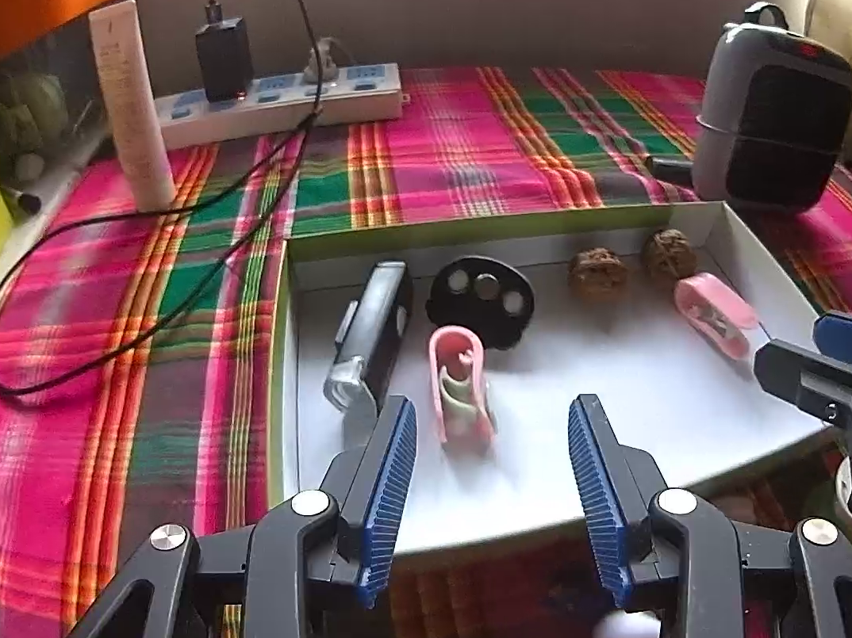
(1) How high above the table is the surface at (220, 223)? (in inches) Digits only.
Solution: 0.0
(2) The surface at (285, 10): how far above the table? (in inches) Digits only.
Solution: 2.5
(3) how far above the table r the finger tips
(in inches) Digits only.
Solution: 2.3
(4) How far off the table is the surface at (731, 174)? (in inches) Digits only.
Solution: 1.4
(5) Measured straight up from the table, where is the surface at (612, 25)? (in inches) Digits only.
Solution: 1.6
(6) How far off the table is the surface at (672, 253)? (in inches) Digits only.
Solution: 1.0
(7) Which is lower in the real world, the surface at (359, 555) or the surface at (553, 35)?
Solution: surface at (553, 35)
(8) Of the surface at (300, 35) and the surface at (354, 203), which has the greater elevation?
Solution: surface at (300, 35)
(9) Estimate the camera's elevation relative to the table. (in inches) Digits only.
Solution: 6.8
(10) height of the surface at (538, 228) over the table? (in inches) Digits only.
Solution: 1.1
